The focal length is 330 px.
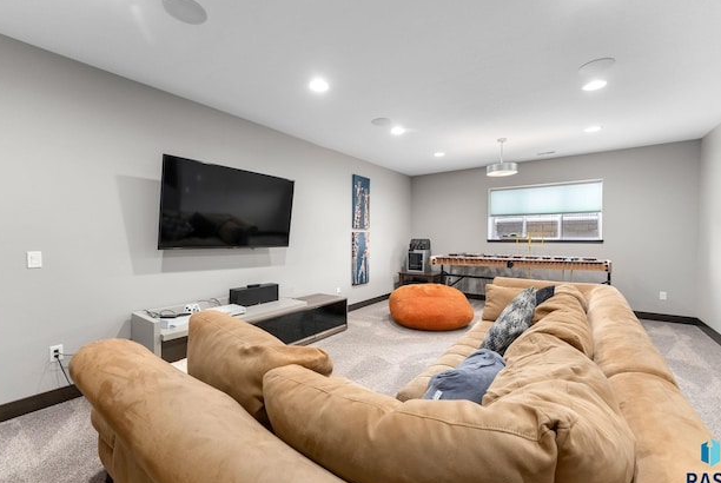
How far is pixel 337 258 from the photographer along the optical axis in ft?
16.1

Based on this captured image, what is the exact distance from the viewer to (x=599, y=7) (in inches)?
72.8

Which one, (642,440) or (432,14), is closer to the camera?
(642,440)

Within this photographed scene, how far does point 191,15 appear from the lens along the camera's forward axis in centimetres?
196

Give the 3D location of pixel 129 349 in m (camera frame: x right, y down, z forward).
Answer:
(-0.87, 0.41, 1.27)

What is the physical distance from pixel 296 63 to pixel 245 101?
0.93 metres

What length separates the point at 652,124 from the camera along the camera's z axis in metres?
3.71

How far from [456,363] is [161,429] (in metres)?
1.64

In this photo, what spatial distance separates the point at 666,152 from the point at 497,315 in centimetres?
383

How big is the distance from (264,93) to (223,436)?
2887 millimetres

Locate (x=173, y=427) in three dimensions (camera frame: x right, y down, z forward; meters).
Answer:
(-0.45, 0.44, 0.81)

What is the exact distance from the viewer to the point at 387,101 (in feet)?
10.3

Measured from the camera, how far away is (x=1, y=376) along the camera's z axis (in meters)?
2.21

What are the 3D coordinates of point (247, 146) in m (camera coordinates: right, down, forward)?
(-1.23, -1.04, 3.66)

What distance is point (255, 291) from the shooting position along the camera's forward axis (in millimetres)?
3475

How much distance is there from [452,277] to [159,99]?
5.14 metres

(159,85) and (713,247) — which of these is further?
(713,247)

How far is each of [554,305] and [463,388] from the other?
1.12m

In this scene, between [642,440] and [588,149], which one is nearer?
[642,440]

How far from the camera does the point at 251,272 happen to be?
148 inches

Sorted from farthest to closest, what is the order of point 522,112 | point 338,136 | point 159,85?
point 338,136
point 522,112
point 159,85

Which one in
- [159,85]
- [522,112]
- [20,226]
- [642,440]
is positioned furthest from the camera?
[522,112]

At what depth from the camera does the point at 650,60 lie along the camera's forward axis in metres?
2.39
